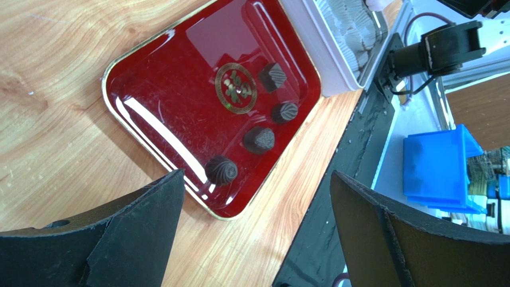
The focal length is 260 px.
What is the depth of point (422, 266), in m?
0.07
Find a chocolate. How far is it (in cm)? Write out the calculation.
Position in the image: (259, 138)
Endpoints: (243, 140), (274, 140)
Apparent size = 274 - 243 = 31 px
Real size ≈ 3.4 cm
Depth = focal length * real size / apparent size = 260 * 3.4 / 31 = 28.5 cm
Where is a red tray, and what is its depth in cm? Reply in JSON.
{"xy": [167, 99], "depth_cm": 22.6}
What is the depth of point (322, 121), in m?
0.39
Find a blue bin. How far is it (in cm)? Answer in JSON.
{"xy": [438, 150], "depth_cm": 51.9}
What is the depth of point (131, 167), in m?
0.20
